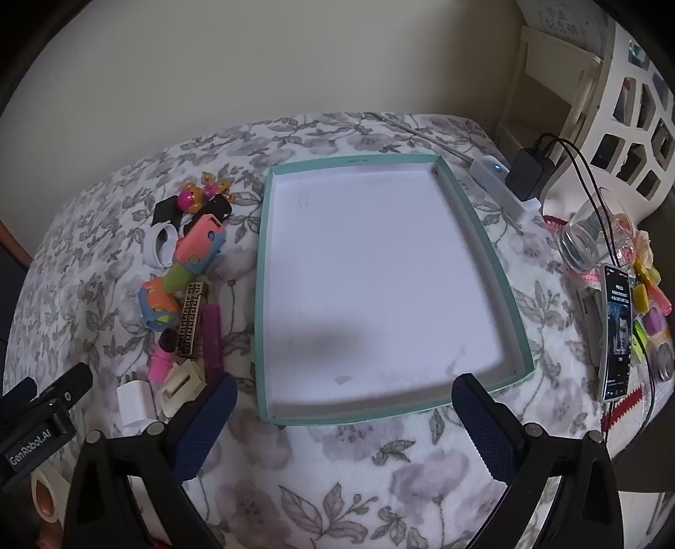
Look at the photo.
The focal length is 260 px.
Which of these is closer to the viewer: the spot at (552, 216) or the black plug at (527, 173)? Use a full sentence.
Checking the spot at (552, 216) against the black plug at (527, 173), the one with less depth is the black plug at (527, 173).

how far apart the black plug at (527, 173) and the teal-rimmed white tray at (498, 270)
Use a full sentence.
A string stretched from the black plug at (527, 173) to the teal-rimmed white tray at (498, 270) would measure 14.6 cm.

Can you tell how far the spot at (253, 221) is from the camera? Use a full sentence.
The spot at (253, 221) appears at a camera distance of 29.9 cm.

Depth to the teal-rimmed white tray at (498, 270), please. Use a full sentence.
The distance between the lens and the teal-rimmed white tray at (498, 270) is 22.7 cm.

